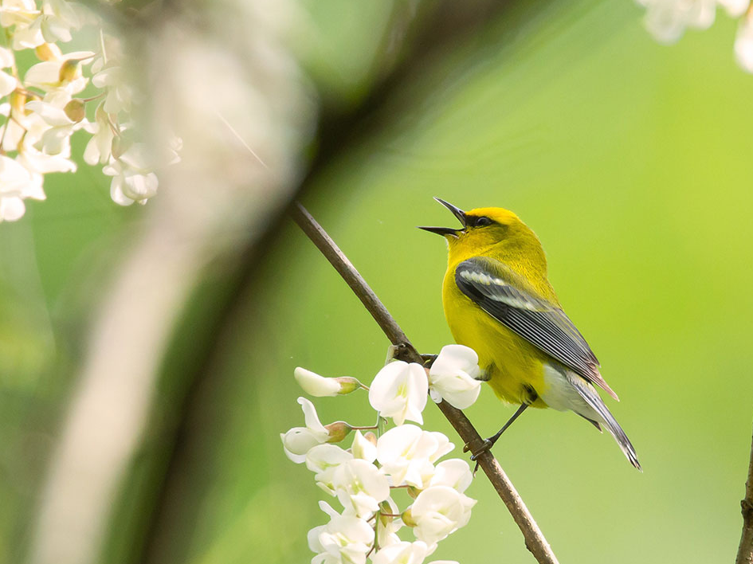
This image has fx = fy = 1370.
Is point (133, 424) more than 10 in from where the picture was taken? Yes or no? Yes.
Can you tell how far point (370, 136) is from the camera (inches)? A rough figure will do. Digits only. 14
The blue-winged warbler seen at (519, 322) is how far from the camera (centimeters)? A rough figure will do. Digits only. 48
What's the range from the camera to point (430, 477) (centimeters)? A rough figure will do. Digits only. 30
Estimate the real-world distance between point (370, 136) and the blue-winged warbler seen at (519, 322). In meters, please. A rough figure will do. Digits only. 0.14
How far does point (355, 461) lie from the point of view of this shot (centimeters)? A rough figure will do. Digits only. 30
